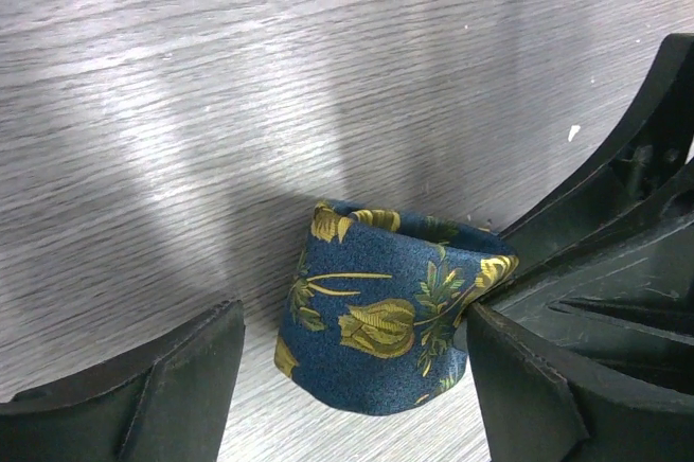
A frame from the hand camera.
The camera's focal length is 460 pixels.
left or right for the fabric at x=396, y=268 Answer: Right.
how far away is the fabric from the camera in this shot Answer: Roughly 4.9 in.
